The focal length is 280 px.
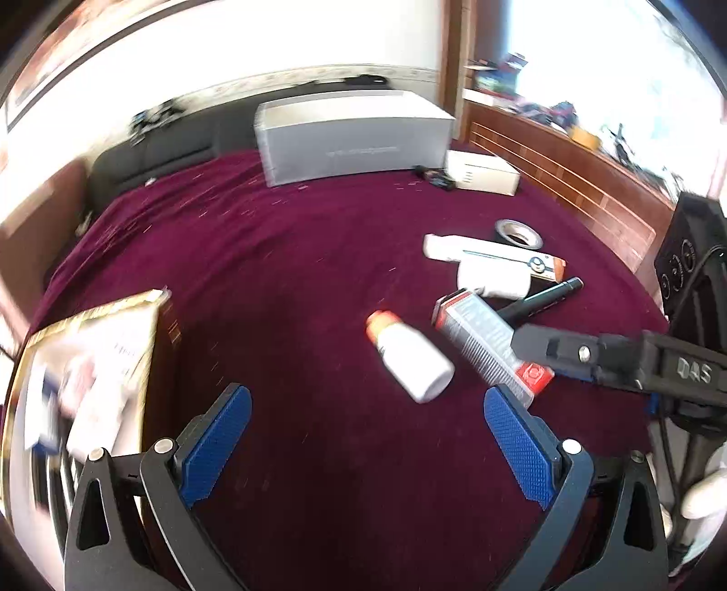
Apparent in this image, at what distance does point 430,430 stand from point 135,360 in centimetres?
19.4

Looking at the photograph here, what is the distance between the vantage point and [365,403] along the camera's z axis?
164 mm

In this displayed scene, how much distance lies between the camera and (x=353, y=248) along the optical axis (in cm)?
26.7

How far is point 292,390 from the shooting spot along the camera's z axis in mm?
169

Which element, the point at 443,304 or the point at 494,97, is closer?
the point at 443,304

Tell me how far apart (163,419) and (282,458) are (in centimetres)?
8.0

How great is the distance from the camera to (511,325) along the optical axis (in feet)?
0.652

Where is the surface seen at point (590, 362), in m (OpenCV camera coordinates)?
(0.095, 0.023, 0.087)

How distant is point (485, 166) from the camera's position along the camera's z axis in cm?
35.5

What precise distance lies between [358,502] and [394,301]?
14.9 cm

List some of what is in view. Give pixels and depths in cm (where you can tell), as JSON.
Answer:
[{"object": "tape roll", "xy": [518, 232], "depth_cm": 28.7}, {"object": "black marker", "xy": [540, 298], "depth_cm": 20.8}, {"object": "large grey box", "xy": [354, 136], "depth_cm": 33.7}, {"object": "white jar", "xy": [495, 277], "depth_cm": 20.5}, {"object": "gold-edged tray", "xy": [91, 313]}, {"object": "small white bottle", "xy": [409, 361], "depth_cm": 15.9}]

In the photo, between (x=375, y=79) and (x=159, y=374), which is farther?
(x=375, y=79)

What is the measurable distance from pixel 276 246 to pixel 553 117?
1121 millimetres

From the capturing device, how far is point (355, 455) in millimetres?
142

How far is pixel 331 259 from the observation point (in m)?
0.256

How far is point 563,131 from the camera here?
65.5 centimetres

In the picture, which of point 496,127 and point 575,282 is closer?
point 575,282

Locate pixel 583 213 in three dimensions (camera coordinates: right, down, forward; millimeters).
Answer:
(743, -322, 691)
